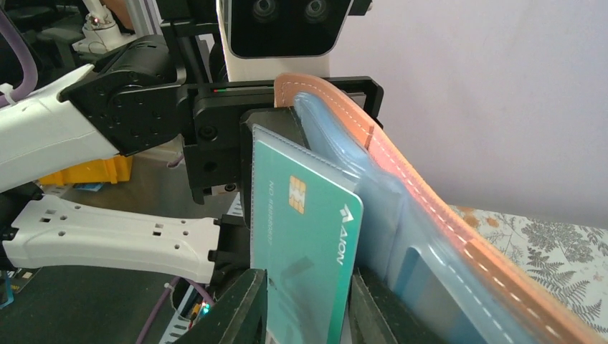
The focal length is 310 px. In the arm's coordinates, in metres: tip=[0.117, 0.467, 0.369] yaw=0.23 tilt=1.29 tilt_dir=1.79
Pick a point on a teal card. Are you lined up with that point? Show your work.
Teal card: pixel (307, 207)
Where the gripper would land if lowered vertically: (311, 284)
Offset right in the picture: about -0.001 m
Offset up in the picture: about 0.012 m
Picture right, in the arm's axes = (cos(yaw), sin(yaw)) = (cos(0.23), sin(0.23)) = (0.974, 0.228)
Picture up, in the arm's axes = (-sin(yaw), cos(yaw)) = (-0.228, 0.974)
Move = offset right * picture right + offset up * picture up = -0.001 * (0.974, 0.228) + 0.012 * (-0.228, 0.974) = (-0.004, 0.011) m
Goal = tip + move = (0.117, 0.467) + (-0.004, 0.011) = (0.113, 0.478) m
Length of the move = sqrt((-0.004)^2 + 0.011^2) = 0.012 m
Lined up (within 0.02 m)? 0.012 < 0.02, so yes
